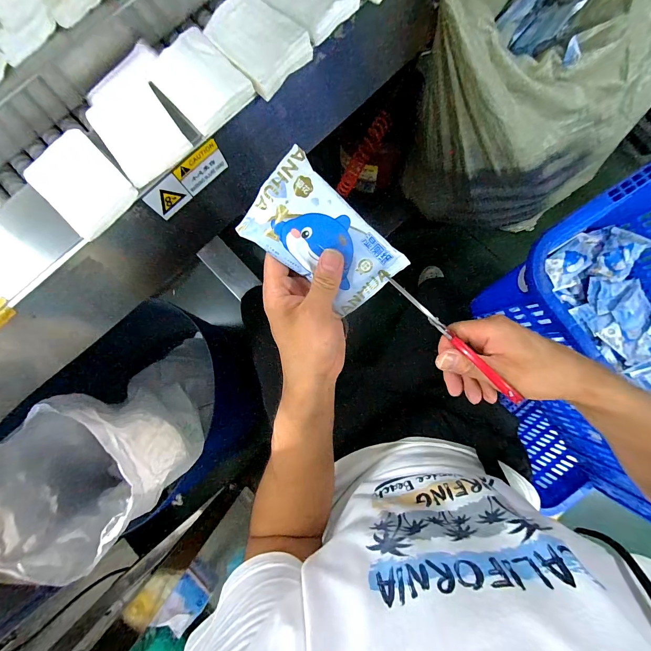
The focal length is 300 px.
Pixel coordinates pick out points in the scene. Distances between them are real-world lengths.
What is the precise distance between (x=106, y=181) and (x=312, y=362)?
0.28 meters

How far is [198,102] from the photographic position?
31.9 centimetres

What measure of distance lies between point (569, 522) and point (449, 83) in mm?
1130

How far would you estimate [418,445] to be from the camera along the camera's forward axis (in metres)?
0.46

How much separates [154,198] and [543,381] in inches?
17.54

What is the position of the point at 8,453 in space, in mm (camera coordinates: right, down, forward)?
(-656, 265, 628)

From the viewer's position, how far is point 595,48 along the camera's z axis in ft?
1.90

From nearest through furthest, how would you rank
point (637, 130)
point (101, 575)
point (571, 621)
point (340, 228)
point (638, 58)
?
point (571, 621) < point (340, 228) < point (638, 58) < point (101, 575) < point (637, 130)

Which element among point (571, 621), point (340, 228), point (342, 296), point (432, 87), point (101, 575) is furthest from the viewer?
point (101, 575)

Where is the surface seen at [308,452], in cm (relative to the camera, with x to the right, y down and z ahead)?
(-1.8, 13.7, 32.6)

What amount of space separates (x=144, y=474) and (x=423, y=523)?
17.41 inches

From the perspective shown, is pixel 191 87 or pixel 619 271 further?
pixel 619 271

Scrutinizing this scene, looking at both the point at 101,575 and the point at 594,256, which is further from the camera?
the point at 101,575

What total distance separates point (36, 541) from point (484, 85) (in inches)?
48.19

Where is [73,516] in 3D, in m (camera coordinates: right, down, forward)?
(-0.550, 0.417, 0.664)

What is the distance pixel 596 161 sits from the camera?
723 mm

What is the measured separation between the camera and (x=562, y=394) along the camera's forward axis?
0.28m

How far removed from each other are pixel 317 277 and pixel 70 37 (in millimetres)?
432

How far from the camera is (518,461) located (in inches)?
19.53

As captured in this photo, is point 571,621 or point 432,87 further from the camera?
point 432,87

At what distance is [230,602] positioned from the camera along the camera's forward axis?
27.4cm

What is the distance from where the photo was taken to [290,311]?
0.28 m

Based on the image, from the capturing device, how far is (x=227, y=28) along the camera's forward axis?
0.32 meters
